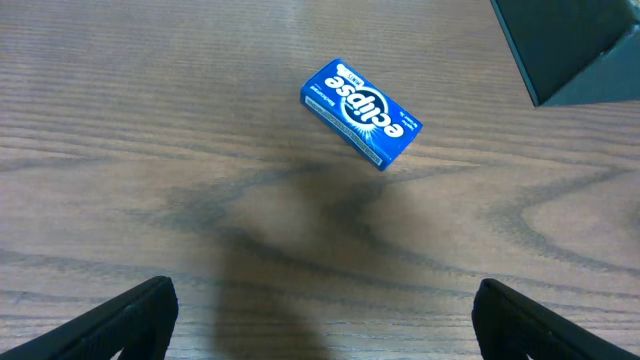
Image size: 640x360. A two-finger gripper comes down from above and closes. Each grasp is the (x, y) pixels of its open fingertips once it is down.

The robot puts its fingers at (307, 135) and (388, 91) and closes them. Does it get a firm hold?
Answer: Yes

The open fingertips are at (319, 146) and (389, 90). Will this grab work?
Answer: Yes

